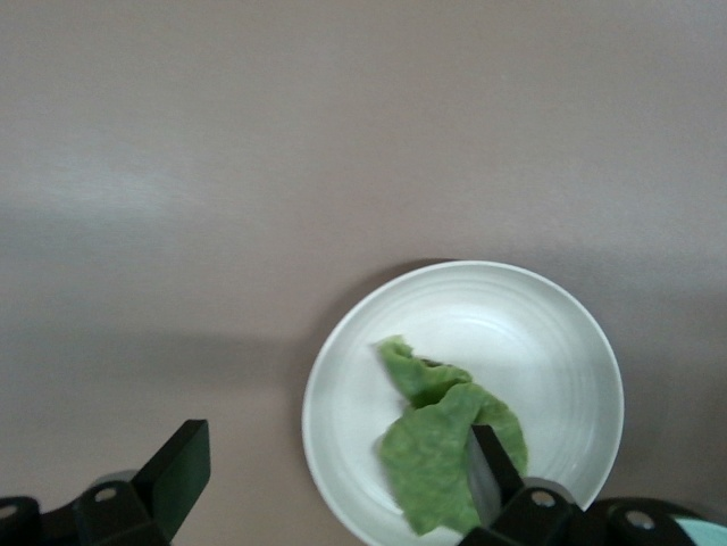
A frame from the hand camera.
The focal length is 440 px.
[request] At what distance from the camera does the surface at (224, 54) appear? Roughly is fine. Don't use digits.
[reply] twenty-six centimetres
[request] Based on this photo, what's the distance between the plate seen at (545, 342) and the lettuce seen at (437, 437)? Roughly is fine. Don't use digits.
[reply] nine centimetres
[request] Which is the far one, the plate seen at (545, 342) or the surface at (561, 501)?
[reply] the plate seen at (545, 342)
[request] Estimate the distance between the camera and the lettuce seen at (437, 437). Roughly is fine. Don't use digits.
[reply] twenty-seven centimetres
